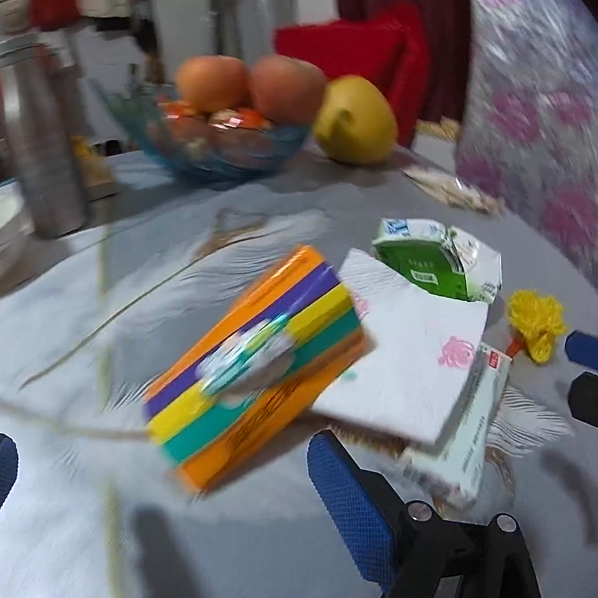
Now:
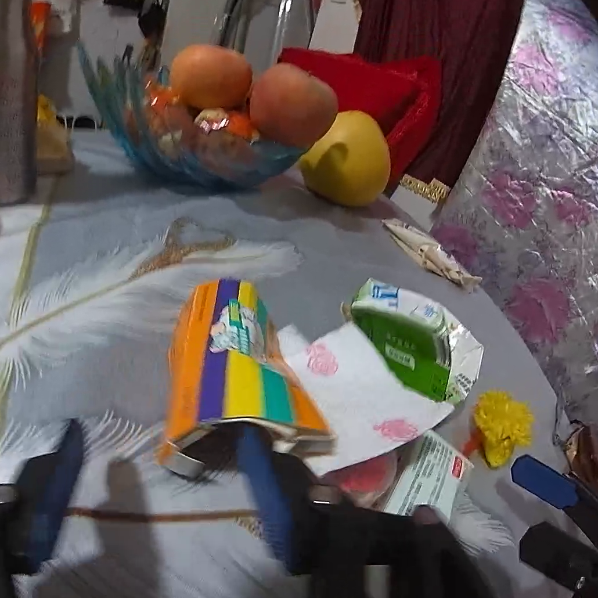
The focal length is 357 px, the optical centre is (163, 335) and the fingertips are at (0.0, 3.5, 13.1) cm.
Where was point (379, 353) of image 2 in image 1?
[407, 279]
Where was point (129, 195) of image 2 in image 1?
[174, 200]
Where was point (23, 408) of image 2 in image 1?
[126, 371]
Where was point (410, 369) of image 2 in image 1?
[435, 285]
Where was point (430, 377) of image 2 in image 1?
[453, 287]
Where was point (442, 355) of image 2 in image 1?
[454, 263]
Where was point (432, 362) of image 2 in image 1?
[449, 273]
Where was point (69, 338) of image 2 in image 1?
[152, 316]
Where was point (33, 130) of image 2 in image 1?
[77, 164]
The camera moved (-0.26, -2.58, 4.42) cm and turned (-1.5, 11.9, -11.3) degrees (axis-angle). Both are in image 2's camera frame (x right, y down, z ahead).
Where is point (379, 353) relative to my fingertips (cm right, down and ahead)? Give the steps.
Same point in image 1: (407, 279)
Lens distortion: too large to triangulate
Depth by eye ≈ 18.2 cm
Right of the camera ≈ 12.7 cm
Down from the camera ≈ 1.1 cm
From the fingertips = (right, down, depth) − fingertips = (12.7, 1.1, 18.2) − (0.0, 3.5, 13.1) = (12.7, -2.4, 5.1) cm
Between the fingers? no
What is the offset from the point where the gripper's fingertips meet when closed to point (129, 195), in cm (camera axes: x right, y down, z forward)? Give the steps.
Same point in image 1: (174, 200)
Lens distortion: small
Corrected for the turn = (174, 200) rotated by (1.5, -11.9, 11.3) degrees = (127, 186)
Disparity in y = 186 − 195 = -9 px, too small to triangulate
Depth by eye ≈ 30.6 cm
Right of the camera ≈ -3.1 cm
Down from the camera ≈ -12.7 cm
From the fingertips = (right, down, depth) − fingertips = (-3.1, -12.7, 30.6) − (0.0, 3.5, 13.1) = (-3.1, -16.2, 17.5) cm
Between the fingers? no
